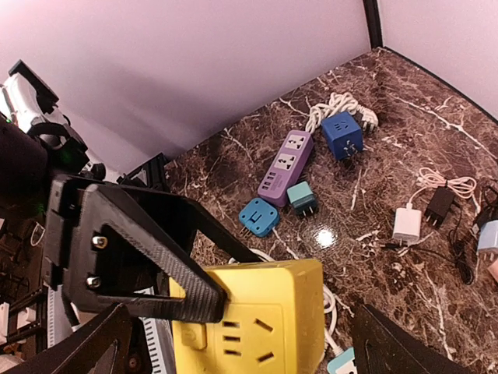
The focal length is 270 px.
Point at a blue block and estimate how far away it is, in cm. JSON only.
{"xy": [343, 132], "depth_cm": 43.9}
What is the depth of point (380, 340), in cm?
7.2
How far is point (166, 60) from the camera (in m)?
0.549
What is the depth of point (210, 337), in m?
0.101
